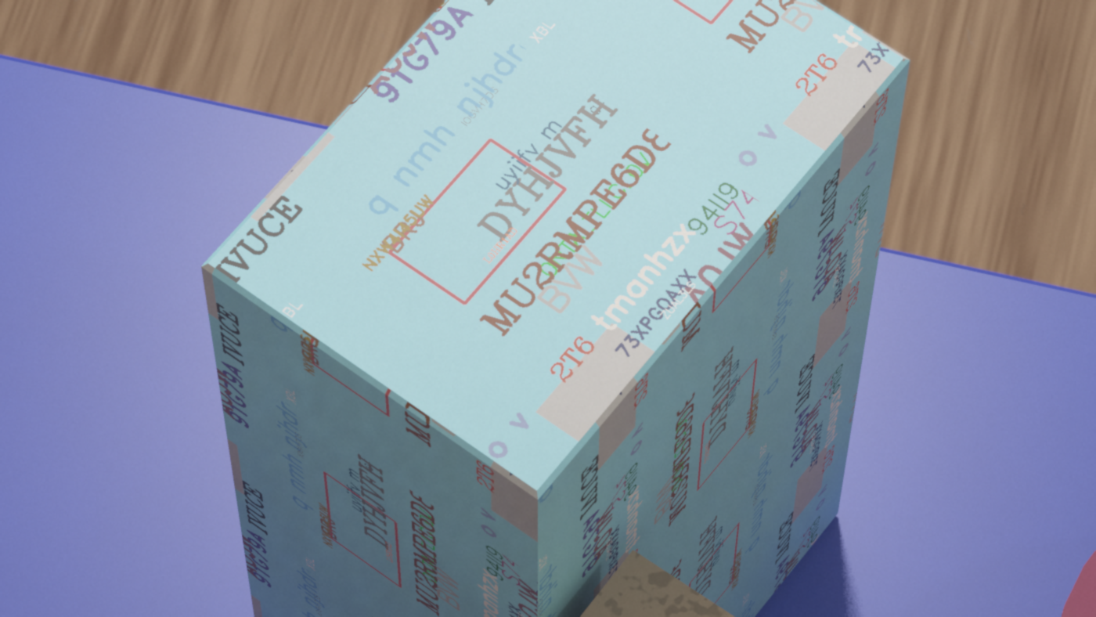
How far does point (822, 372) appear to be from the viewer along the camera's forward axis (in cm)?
68.9

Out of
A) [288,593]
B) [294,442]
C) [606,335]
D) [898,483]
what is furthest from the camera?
[898,483]

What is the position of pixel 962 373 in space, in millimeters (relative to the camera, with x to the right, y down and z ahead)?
(81, 13, 781)

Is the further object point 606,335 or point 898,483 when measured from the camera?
point 898,483

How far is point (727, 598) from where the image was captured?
2.386 feet

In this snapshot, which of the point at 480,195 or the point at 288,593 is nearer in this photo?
the point at 480,195

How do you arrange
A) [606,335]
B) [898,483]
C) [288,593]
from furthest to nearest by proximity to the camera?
[898,483] → [288,593] → [606,335]

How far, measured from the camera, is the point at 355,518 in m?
0.643

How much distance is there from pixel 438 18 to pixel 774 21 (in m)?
0.053

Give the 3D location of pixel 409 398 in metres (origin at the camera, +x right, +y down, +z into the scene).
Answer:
(-0.021, 0.013, 0.591)

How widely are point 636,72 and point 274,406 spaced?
78 millimetres

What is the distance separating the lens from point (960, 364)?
0.782m

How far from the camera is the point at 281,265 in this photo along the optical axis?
1.974ft

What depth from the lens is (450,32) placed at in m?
0.621

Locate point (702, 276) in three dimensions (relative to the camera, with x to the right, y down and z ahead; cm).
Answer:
(2.3, -0.5, 60.1)

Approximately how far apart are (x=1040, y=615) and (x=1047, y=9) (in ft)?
3.034

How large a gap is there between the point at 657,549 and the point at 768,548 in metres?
0.074

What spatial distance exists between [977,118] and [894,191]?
0.049 m

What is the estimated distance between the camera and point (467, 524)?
0.611m

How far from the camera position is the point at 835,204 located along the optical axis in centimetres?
63.2

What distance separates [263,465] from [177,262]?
0.481 feet

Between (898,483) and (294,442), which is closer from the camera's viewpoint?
(294,442)

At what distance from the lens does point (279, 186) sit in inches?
23.94
